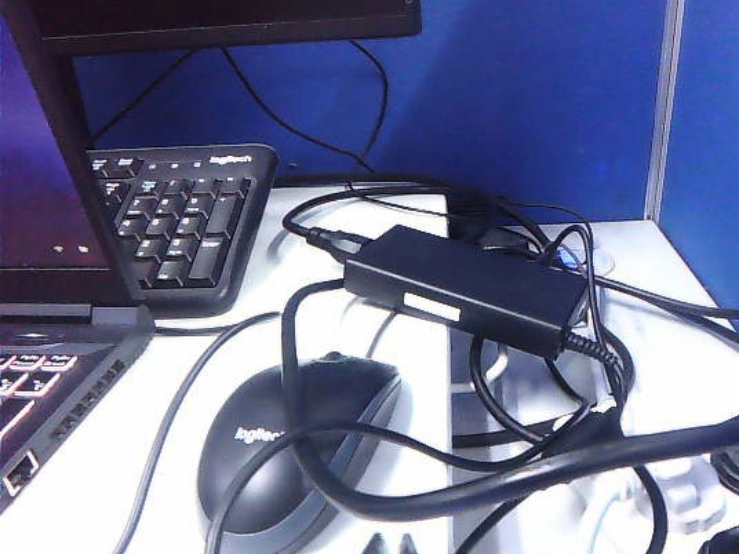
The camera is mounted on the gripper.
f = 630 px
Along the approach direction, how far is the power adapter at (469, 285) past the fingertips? 9 inches ahead.
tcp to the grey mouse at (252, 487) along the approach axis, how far Roughly 3 inches ahead of the tips.
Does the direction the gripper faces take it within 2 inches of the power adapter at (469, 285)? no
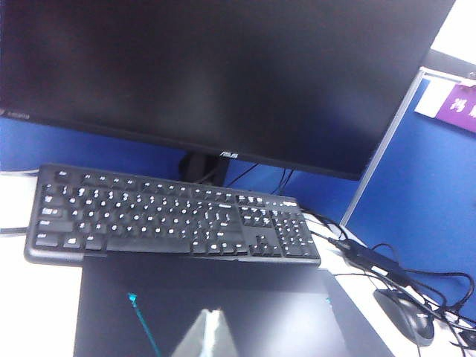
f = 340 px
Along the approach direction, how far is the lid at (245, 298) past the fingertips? 9 inches ahead.
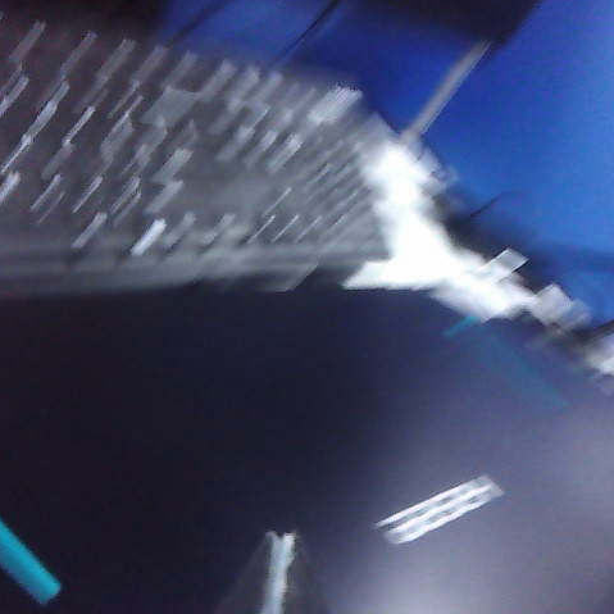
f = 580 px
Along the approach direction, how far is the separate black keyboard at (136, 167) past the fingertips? 9 inches ahead.
